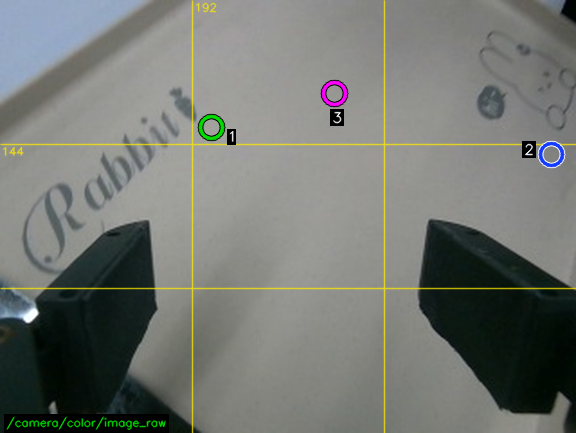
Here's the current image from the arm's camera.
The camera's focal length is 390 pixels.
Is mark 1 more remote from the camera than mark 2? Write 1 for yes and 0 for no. 0
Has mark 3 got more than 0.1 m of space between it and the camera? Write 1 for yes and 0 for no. 1
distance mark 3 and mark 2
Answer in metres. Around 0.148 m
